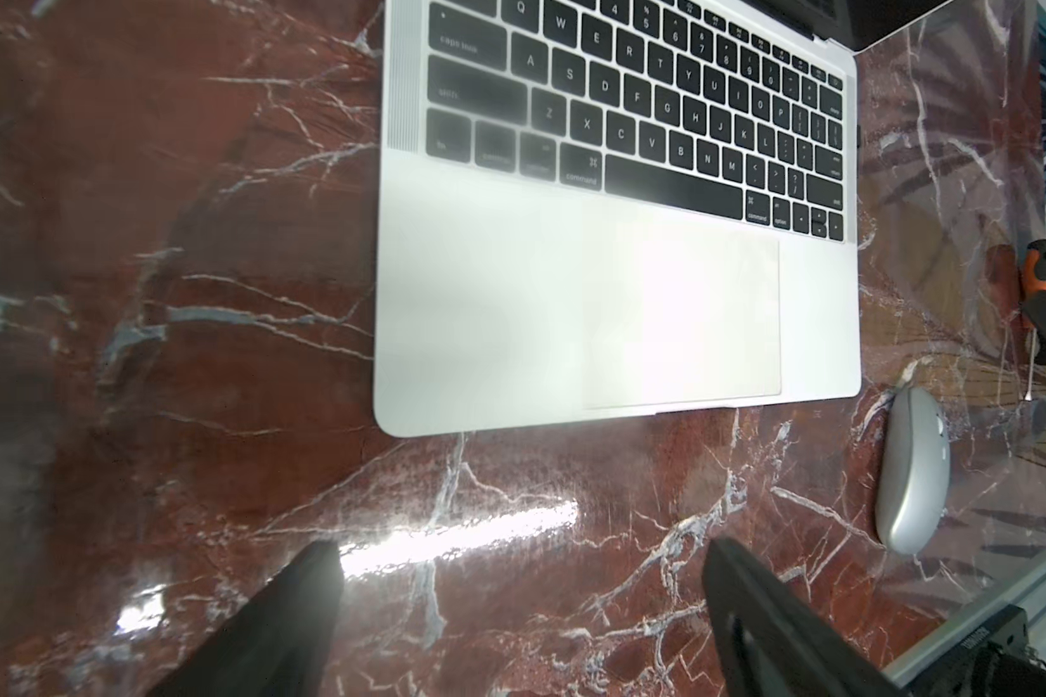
[request] how wide would u say the grey mouse at (911, 492) is
[reply] Approx. 5 centimeters
[request] Estimate the distance that separates the laptop at (620, 241) and the grey mouse at (911, 492).
[reply] Approx. 29 centimeters
